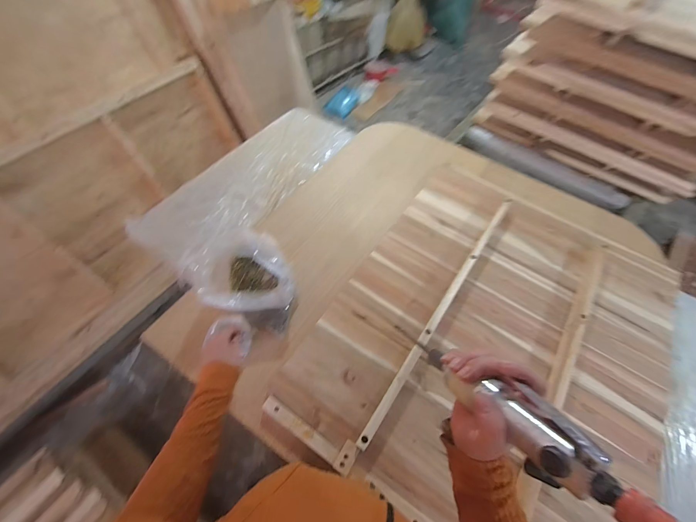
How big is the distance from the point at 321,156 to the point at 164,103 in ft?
2.303

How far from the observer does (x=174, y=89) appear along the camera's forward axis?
1235 millimetres

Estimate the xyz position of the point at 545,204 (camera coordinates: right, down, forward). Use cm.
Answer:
(65.5, -18.7, 100.7)

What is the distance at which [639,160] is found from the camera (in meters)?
0.988

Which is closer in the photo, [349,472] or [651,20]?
[349,472]

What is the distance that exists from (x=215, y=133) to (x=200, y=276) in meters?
1.083

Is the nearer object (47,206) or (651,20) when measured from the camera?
(651,20)

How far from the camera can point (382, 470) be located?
0.546 m

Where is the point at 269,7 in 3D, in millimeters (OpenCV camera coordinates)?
(-351, -1139, 1370)

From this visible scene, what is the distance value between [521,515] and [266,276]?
61.8cm

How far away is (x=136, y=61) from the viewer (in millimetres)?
1180

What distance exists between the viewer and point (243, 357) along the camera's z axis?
2.031 ft

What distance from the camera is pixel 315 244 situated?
2.704 feet

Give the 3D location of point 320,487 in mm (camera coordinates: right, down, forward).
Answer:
(-26, 211, 284)

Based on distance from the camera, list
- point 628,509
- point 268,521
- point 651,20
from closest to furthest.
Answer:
point 628,509 < point 268,521 < point 651,20

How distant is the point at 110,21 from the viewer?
1098 millimetres

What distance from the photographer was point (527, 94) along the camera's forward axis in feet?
3.474

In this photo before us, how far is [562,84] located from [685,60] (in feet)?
0.899

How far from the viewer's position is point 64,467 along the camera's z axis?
865mm

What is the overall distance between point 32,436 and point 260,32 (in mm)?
1800

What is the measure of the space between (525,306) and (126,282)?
4.651ft

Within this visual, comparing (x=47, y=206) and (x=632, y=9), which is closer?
(x=632, y=9)

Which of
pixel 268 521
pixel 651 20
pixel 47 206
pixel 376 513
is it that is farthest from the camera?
pixel 47 206
